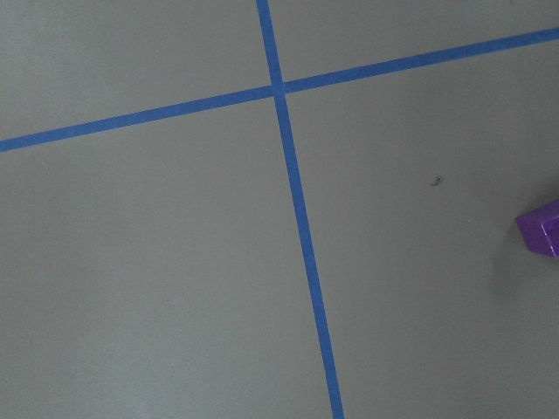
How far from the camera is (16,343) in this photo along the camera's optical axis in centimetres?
37.8

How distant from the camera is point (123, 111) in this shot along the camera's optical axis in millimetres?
358

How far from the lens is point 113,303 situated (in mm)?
371

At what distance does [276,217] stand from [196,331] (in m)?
0.126

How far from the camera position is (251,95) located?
351 millimetres

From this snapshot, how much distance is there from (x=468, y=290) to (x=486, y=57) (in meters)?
0.199

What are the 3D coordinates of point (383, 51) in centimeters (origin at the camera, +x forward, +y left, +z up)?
(34.4, -8.8, 13.6)

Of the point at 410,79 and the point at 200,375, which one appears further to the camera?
the point at 200,375

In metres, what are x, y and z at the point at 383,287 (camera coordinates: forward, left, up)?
(0.357, -0.091, -0.067)

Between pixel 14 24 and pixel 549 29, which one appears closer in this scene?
pixel 549 29

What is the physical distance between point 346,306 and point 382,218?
8.4cm

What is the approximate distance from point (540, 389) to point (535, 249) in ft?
0.424

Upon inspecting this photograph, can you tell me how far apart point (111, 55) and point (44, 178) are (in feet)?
0.413

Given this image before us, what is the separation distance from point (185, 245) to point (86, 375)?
155 millimetres

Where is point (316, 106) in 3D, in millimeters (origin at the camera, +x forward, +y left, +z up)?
(350, -32, 91)

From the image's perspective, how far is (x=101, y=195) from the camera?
0.364 meters

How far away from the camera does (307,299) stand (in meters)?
0.361

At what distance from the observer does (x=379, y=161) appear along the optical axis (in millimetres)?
350

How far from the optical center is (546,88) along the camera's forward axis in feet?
1.113

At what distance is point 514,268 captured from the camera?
351mm

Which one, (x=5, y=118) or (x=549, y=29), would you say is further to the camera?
(x=5, y=118)
